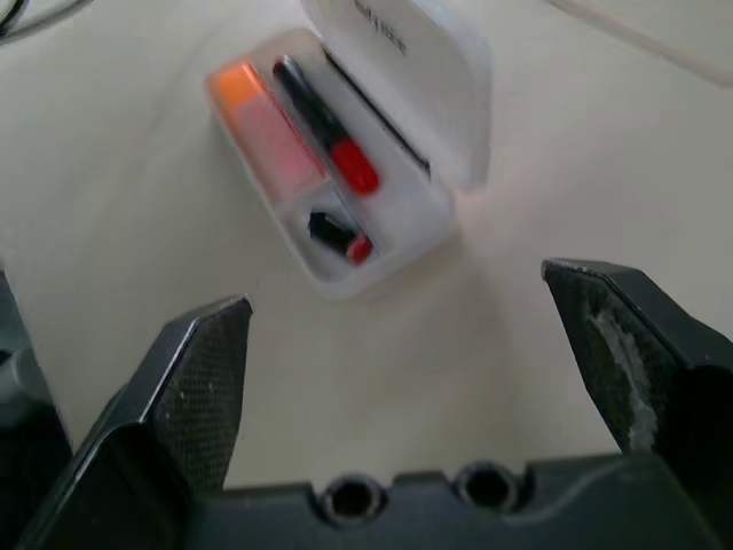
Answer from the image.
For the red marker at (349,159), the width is 1.6 centimeters.
